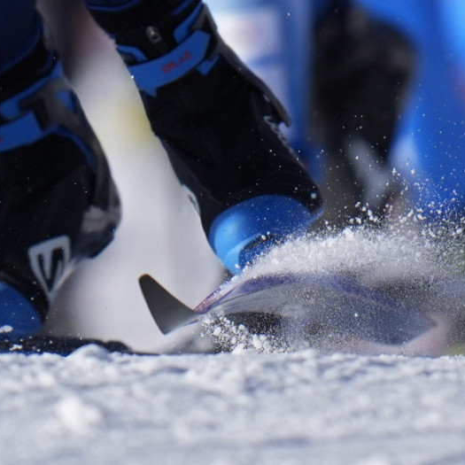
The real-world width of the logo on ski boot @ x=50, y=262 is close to 1.4 inches.
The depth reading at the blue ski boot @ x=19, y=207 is 30.9 inches.
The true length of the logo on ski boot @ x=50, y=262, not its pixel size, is 2.1 inches.
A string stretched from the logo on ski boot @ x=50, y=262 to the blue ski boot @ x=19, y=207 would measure 2.2 inches.
